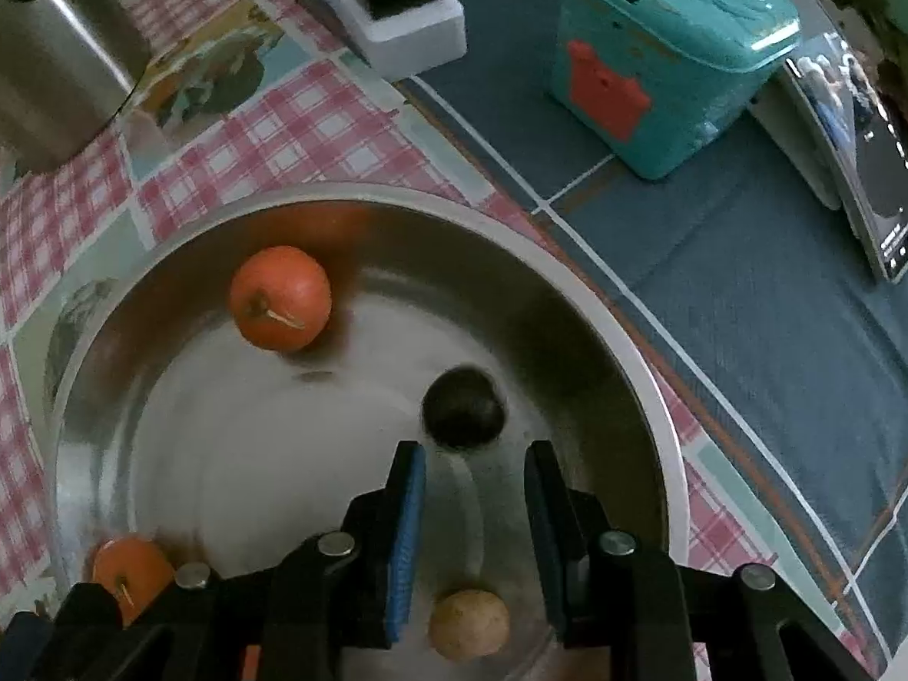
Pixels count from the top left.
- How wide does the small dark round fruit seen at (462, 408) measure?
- Close to 2.6 cm.
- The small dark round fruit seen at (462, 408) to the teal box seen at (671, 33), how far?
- I'd say 13.8 cm.
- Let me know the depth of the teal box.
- Its depth is about 11.6 cm.
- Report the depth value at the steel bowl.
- I'd say 16.3 cm.
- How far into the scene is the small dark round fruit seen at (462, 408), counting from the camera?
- Roughly 14.7 cm from the viewpoint.
